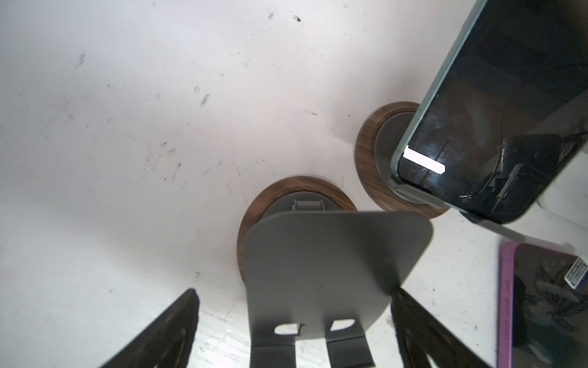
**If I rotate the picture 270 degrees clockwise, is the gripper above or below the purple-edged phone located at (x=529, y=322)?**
below

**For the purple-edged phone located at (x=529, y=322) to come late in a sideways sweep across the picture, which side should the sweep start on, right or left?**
left

